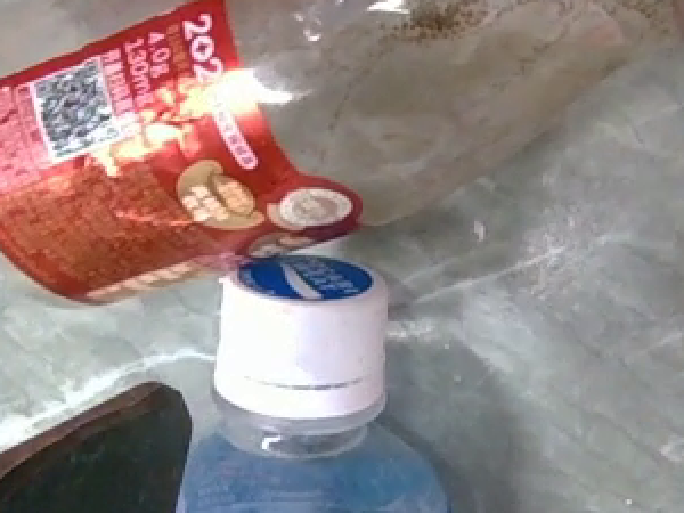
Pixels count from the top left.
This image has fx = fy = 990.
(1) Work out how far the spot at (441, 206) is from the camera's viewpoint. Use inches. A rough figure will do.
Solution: 8 inches
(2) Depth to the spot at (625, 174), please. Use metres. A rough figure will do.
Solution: 0.18 metres
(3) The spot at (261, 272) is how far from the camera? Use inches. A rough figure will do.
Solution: 7 inches
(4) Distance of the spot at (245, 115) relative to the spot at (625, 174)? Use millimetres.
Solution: 75 millimetres
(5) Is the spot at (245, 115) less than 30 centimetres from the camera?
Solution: yes
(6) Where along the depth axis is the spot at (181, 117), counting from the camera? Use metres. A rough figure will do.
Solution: 0.16 metres
